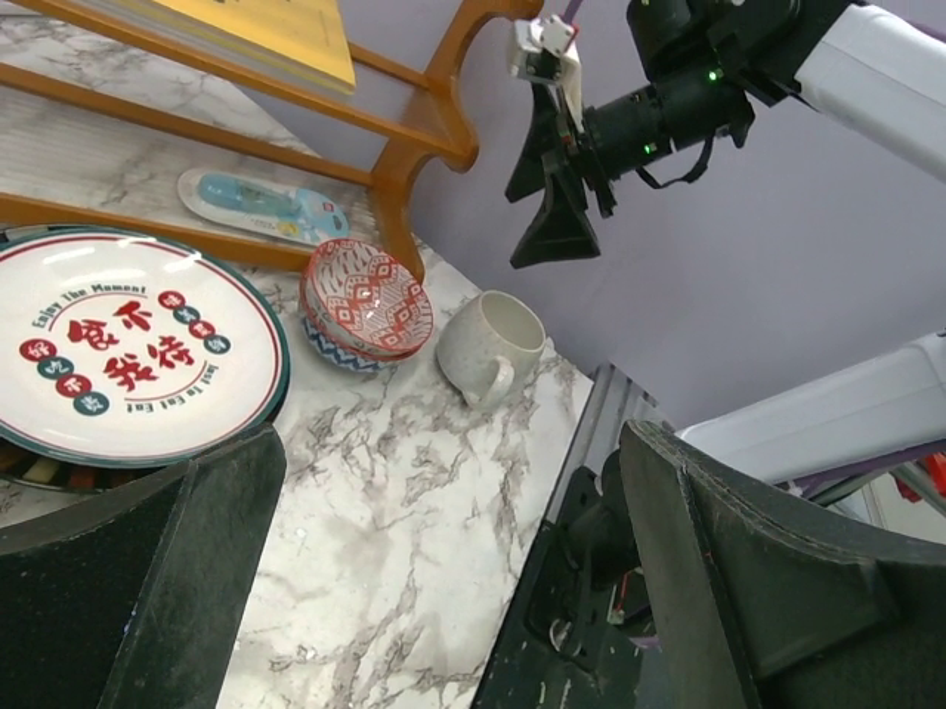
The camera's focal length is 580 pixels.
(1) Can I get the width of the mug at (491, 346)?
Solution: 4.2 inches.
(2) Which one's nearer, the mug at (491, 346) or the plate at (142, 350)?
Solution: The plate.
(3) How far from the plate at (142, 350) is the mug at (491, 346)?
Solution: 10.9 inches.
